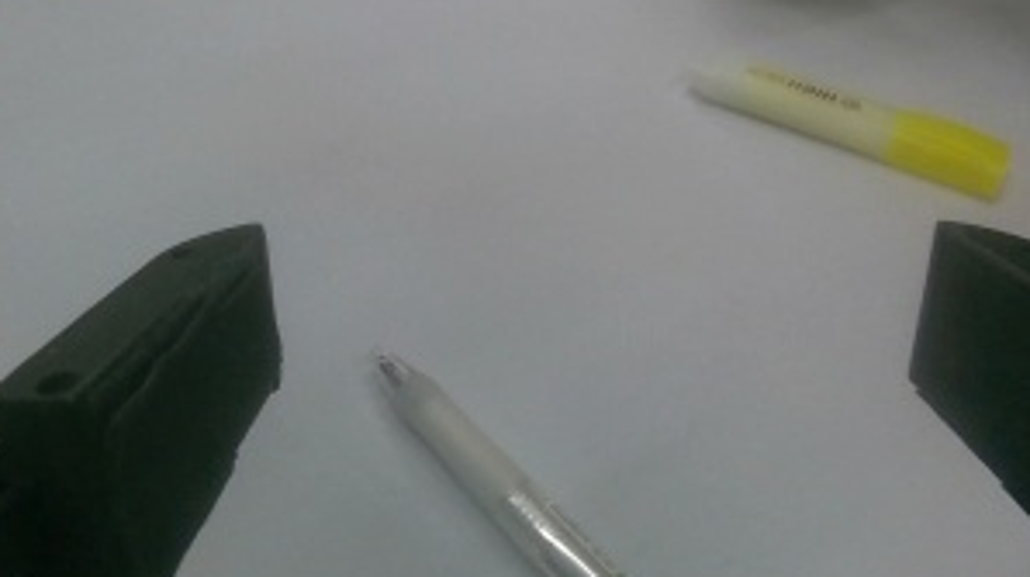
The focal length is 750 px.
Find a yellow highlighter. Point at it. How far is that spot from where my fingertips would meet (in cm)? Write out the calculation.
Where the fingertips would meet: at (586, 260), depth ≈ 11.4 cm
Yellow highlighter: at (921, 143), depth ≈ 27.3 cm
Ahead = object depth - fingertip depth = 27.3 - 11.4 = 15.9 cm
Right of the fingertips ≈ 13.6 cm
Down from the fingertips ≈ -3.2 cm
Distance = √(ahead² + right² + down²) = √(15.9² + 13.6² + (-3.2)²) = 21.2 cm
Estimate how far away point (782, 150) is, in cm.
28.6
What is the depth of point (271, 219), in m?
0.24
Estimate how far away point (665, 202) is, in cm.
26.0
